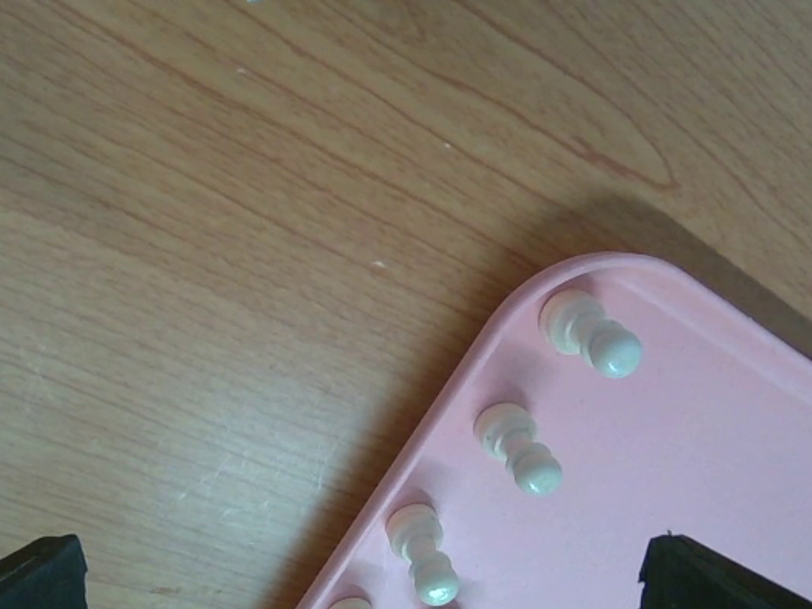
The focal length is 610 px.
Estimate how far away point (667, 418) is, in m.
0.179
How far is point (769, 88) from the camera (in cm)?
14.5
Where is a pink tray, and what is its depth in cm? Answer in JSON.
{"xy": [726, 444], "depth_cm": 18.7}
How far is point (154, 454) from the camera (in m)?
0.157
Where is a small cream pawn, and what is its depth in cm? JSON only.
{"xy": [415, 531], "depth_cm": 16.7}
